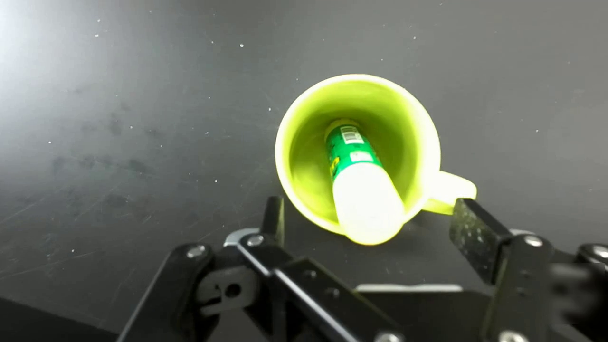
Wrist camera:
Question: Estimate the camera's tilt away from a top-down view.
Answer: 8 degrees.

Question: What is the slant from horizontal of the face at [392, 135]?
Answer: 86 degrees.

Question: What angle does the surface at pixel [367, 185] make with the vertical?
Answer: 57 degrees.

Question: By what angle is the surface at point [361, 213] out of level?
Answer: 16 degrees.

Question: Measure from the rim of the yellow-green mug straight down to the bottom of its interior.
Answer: 89 mm.

